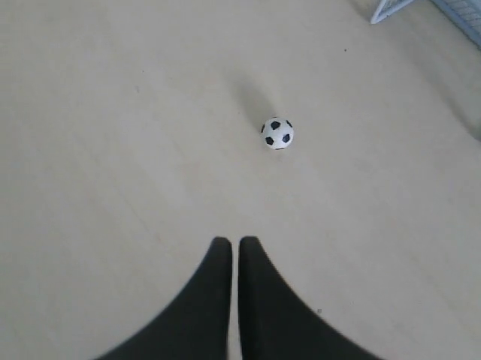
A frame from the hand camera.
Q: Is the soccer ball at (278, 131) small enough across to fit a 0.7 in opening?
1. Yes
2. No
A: 2
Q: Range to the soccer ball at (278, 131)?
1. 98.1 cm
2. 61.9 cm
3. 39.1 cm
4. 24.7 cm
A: 3
